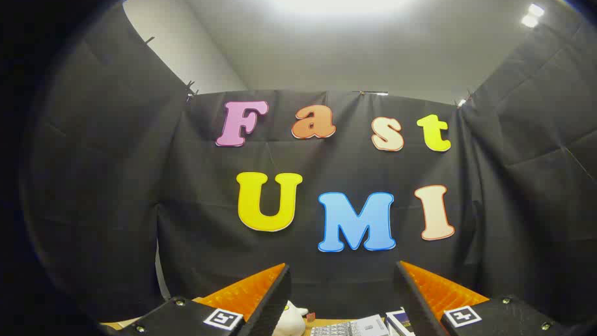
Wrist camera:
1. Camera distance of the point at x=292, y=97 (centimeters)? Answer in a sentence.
The z-distance from the camera to the point at x=292, y=97 is 120.0 centimeters.
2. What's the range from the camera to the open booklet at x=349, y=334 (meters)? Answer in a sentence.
Looking through the camera, the open booklet at x=349, y=334 is about 0.431 meters away.
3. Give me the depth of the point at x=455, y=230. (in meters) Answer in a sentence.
Seen from the camera, the point at x=455, y=230 lies at a depth of 0.761 meters.
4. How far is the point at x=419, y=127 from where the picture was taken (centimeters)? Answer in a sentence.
Looking through the camera, the point at x=419, y=127 is about 102.1 centimeters away.
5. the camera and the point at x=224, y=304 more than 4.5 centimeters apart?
yes
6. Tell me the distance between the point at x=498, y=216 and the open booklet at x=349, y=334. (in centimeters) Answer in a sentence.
distance from the point at x=498, y=216 to the open booklet at x=349, y=334 is roughly 81.7 centimeters
